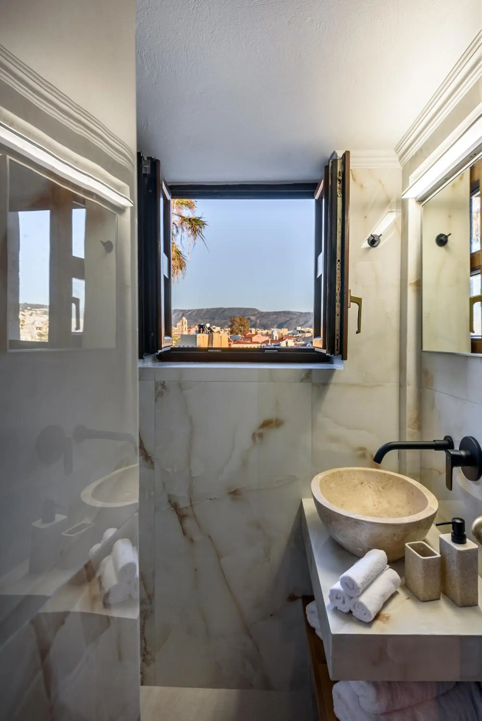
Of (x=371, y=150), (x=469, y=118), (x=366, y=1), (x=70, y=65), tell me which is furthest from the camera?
(x=371, y=150)

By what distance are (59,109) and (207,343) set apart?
5.60 ft

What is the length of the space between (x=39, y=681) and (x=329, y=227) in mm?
1630

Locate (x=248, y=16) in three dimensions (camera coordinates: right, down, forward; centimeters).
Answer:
(2, -93, 103)

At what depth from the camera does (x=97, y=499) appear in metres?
0.46

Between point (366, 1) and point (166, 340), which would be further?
point (166, 340)

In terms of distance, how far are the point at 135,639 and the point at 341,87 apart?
162 centimetres

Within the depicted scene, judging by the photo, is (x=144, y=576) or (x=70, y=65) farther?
(x=144, y=576)

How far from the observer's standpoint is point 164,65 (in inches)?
47.5

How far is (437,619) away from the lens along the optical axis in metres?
1.04

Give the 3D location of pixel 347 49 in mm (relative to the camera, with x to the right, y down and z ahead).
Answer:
(317, -924, 1138)

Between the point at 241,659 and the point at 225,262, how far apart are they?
1.91 metres

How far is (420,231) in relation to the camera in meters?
1.64

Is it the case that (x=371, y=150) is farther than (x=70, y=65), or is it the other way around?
(x=371, y=150)

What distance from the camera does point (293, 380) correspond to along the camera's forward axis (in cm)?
176

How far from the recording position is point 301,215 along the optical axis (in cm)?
202

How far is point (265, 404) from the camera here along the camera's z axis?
176 centimetres

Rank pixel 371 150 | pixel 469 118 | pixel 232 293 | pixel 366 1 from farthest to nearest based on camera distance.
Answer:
pixel 232 293
pixel 371 150
pixel 469 118
pixel 366 1

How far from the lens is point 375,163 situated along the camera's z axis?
174 centimetres

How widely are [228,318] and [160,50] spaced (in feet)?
3.77

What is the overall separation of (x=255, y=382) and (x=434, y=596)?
3.30 ft

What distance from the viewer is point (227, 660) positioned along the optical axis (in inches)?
69.6

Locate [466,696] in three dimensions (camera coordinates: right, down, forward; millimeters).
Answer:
(658, 979, 1115)
